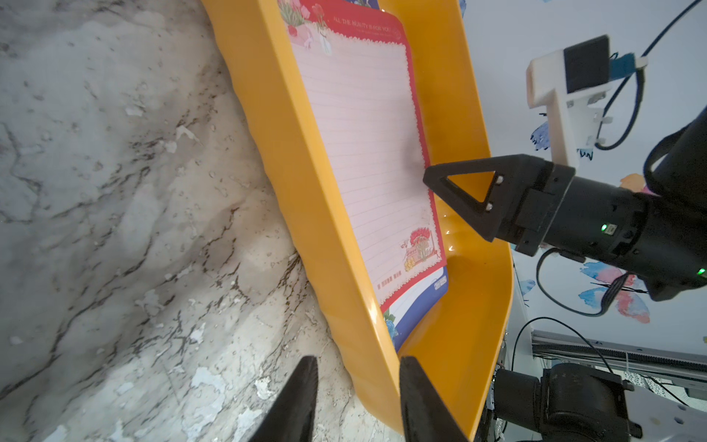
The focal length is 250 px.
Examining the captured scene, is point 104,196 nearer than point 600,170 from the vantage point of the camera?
Yes

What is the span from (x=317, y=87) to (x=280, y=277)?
120 millimetres

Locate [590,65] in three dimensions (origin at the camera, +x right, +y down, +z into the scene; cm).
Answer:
(15.0, -9.6, 15.9)

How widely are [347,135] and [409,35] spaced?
14.9 centimetres

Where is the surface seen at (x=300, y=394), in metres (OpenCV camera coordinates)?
(-0.018, 0.050, 0.078)

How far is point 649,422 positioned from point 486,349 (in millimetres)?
216

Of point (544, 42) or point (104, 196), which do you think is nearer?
point (104, 196)

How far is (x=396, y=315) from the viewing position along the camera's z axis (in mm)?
224

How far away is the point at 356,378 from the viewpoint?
0.172 metres

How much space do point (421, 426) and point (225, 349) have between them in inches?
4.39

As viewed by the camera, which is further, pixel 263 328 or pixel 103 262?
pixel 263 328

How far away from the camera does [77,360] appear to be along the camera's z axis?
0.094 m

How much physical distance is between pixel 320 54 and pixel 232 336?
17.3 cm

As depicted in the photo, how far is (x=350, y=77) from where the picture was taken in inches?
7.33

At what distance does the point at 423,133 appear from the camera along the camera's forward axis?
262 mm

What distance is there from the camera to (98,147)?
103 mm

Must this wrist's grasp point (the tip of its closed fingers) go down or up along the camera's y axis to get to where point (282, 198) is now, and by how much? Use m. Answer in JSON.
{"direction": "up", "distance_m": 0.065}

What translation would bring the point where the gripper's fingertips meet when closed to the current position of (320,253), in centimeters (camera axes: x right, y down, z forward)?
(-1.9, -3.7, 3.5)

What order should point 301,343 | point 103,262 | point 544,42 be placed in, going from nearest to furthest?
1. point 103,262
2. point 301,343
3. point 544,42

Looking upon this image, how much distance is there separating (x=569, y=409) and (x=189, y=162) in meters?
0.436

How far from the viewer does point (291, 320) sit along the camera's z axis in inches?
6.34

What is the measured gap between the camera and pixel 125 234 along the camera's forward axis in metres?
0.107

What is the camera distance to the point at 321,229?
0.390ft

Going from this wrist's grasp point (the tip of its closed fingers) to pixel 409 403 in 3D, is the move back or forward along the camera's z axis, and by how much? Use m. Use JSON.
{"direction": "back", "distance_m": 0.023}

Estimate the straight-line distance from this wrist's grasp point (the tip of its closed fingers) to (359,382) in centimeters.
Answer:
9.0

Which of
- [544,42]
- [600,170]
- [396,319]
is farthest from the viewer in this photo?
[600,170]

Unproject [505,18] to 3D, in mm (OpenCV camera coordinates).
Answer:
(231, -301, 385)
